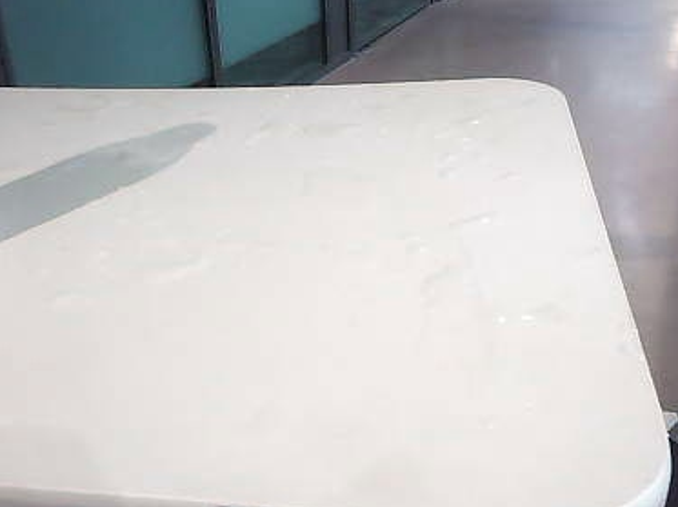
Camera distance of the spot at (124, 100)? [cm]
64.9 centimeters.
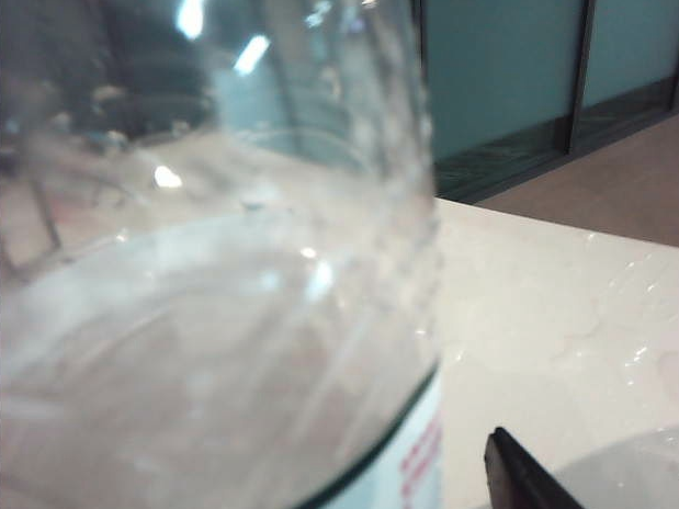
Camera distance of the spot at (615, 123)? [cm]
299.6 centimeters.
